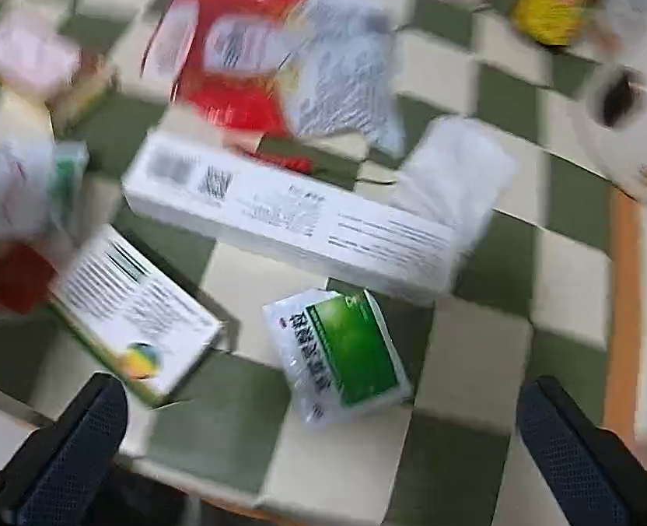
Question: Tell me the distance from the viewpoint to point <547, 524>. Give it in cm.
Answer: It's 27.8 centimetres away.

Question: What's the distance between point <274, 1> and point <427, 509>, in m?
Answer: The distance is about 0.415 metres.

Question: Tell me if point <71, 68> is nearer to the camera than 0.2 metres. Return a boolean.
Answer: false

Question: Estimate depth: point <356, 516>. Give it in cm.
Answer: 26.6 centimetres, roughly.

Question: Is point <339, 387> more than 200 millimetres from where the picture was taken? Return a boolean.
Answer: true

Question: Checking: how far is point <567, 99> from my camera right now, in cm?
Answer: Looks like 40.4 centimetres.

